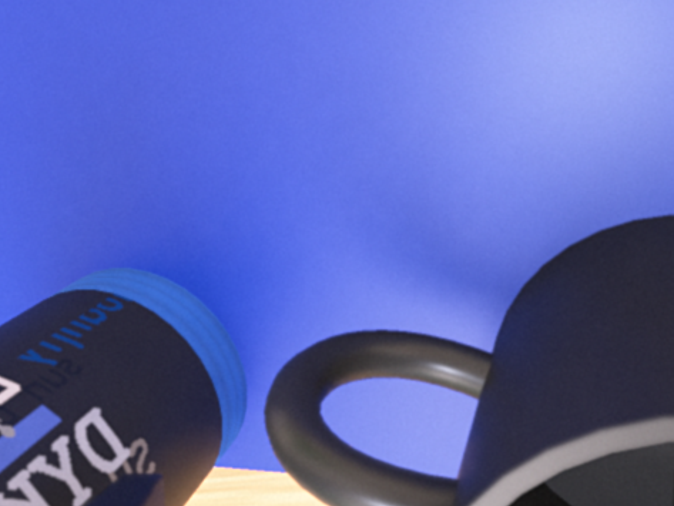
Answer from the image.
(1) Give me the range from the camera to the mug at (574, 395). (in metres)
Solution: 0.100
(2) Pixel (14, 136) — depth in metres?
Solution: 0.195
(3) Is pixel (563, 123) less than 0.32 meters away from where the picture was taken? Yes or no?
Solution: yes
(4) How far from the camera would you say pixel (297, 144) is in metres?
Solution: 0.172
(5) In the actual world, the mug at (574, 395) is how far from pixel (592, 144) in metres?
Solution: 0.069
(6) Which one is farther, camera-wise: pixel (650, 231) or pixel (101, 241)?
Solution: pixel (101, 241)
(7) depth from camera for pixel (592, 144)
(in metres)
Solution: 0.152
